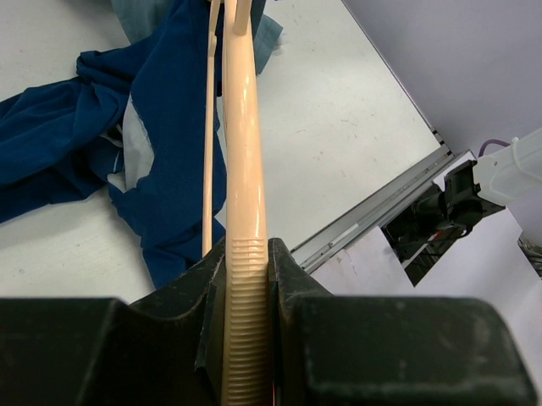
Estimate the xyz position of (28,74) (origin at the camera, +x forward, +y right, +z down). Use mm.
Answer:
(392, -282, -157)

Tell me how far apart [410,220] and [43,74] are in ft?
1.96

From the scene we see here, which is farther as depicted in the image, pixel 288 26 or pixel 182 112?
pixel 288 26

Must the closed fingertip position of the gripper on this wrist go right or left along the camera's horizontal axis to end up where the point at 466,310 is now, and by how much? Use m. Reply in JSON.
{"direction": "right", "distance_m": 0.026}

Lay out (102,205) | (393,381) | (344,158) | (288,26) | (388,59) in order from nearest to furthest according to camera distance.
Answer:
(393,381) → (102,205) → (344,158) → (288,26) → (388,59)

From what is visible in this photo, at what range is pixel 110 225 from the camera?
37.6cm

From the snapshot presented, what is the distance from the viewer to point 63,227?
35.4 cm

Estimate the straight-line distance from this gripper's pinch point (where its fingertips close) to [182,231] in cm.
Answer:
21.5

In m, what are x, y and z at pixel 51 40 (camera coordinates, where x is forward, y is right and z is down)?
(0.420, -0.273, -0.212)

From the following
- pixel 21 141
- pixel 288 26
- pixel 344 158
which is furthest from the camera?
pixel 288 26

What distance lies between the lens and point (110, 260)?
363 mm

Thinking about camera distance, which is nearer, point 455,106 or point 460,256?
point 460,256

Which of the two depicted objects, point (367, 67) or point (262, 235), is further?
point (367, 67)

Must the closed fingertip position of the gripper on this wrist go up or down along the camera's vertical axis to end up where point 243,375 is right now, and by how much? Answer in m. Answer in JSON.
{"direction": "down", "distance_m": 0.030}

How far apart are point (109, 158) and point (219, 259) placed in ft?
0.99

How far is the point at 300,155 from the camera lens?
0.54 meters

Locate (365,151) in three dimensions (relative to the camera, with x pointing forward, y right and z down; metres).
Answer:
(0.618, 0.187, -0.101)

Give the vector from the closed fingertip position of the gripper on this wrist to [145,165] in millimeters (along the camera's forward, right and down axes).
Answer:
(192, -118, -59)

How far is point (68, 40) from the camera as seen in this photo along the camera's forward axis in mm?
430

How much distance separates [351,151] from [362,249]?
18.3 centimetres

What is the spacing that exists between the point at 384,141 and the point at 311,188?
230 millimetres

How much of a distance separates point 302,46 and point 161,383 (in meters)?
0.69

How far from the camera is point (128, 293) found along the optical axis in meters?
0.36

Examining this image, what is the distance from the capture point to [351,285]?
496 mm

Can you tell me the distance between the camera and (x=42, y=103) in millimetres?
338

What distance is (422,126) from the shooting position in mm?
734

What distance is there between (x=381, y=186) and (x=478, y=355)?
1.993 ft
